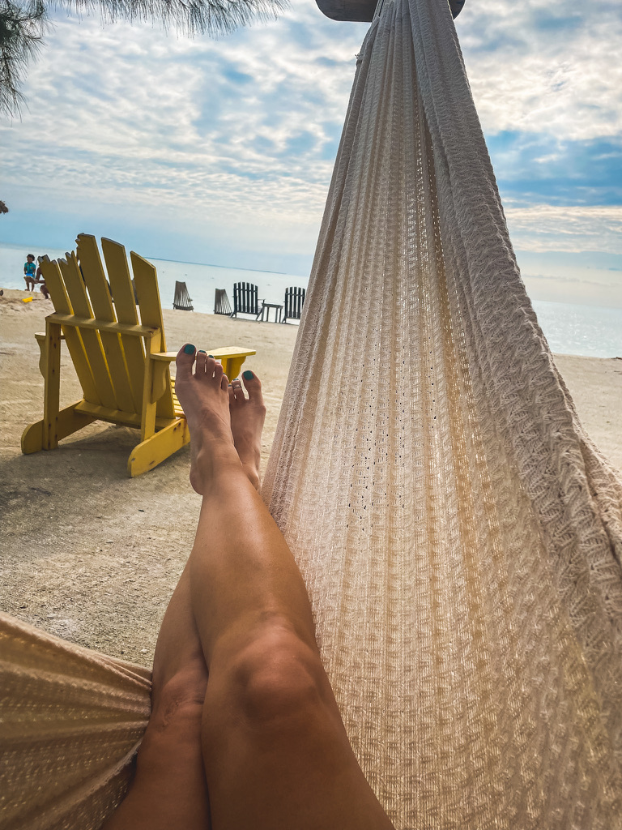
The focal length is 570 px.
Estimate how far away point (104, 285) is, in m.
2.084
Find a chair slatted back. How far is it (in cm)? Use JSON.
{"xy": [95, 302], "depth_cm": 211.5}
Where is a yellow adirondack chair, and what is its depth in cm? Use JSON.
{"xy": [111, 354], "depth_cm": 217.5}
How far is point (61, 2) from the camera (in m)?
2.927
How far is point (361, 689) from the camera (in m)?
0.823
